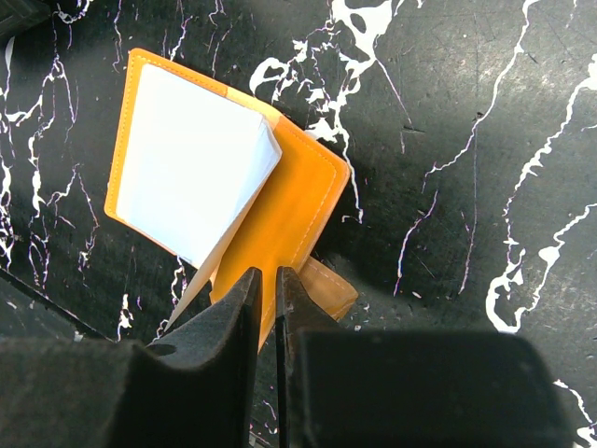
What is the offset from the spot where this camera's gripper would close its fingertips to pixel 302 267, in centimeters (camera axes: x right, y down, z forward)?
(1.4, 0.2, 4.9)

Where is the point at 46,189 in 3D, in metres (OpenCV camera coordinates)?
(-0.178, -0.025, 0.279)

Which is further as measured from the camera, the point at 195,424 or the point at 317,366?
the point at 195,424

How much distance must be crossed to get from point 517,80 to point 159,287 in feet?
0.731

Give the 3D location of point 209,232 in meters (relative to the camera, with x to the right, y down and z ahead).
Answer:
(-0.049, 0.005, 0.222)

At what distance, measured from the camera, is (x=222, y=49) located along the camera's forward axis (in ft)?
0.670

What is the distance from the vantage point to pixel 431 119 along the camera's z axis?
0.571 ft

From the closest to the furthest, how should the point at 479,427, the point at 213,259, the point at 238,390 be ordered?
the point at 479,427
the point at 238,390
the point at 213,259

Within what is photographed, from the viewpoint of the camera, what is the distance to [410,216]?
0.609 feet

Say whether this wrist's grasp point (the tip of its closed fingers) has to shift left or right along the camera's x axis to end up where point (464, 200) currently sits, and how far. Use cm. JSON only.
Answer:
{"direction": "right", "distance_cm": 8.3}

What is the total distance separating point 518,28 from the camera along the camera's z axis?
0.155m

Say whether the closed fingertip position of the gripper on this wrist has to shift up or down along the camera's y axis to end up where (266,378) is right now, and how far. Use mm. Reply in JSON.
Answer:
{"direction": "down", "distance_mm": 73}

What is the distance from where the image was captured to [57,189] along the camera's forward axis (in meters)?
0.275

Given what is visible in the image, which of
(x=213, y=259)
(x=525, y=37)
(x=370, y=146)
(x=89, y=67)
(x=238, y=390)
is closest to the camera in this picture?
(x=238, y=390)

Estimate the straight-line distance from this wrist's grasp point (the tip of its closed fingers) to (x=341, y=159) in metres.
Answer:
0.074

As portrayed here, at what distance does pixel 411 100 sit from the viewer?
0.175 metres

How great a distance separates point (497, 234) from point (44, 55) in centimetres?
28.2

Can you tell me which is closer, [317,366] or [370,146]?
[317,366]

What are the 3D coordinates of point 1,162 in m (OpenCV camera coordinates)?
(-0.221, -0.045, 0.292)

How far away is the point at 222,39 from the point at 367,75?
0.255 feet

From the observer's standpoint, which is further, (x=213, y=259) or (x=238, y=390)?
(x=213, y=259)

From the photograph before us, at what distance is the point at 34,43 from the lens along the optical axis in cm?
25.3

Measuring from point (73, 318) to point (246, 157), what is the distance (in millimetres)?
210

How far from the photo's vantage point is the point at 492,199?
0.562 feet

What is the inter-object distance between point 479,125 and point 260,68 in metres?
0.104

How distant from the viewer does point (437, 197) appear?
0.590 ft

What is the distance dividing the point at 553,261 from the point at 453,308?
0.045 meters
